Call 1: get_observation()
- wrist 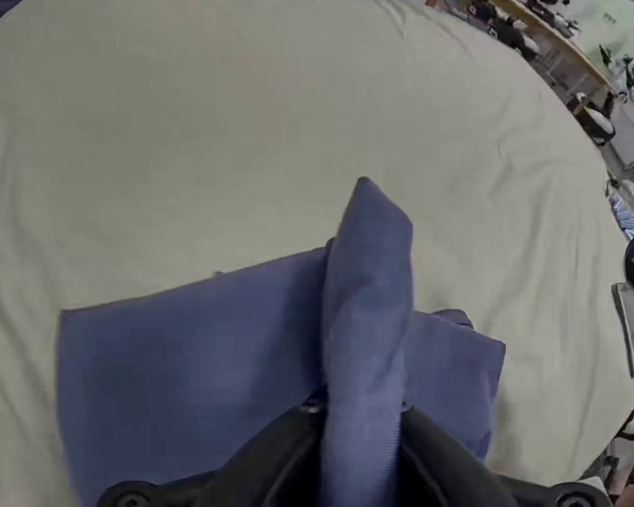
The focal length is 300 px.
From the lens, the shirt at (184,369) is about 13 cm away.
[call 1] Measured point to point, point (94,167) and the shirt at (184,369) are 18 cm apart.
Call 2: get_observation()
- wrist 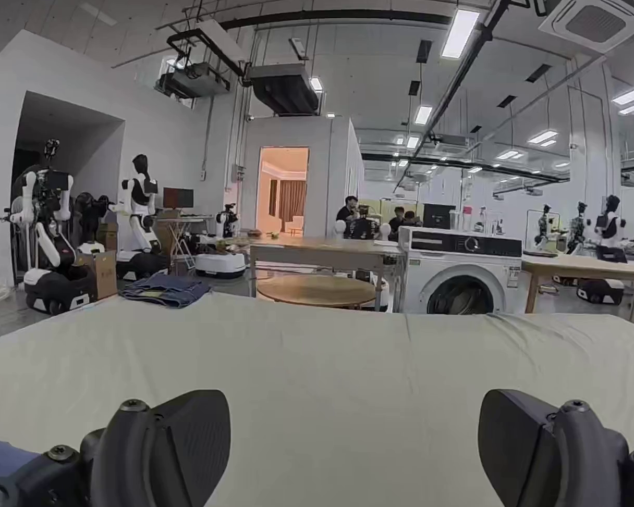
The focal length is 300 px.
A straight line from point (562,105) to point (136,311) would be 881 cm long.
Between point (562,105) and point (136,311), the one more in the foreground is point (136,311).
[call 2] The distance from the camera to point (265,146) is 639 cm.
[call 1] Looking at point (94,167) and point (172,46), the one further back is point (172,46).
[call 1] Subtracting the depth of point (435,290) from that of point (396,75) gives 13 cm.
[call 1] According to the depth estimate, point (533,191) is 33 cm from the camera.
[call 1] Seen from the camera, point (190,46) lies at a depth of 29 cm.
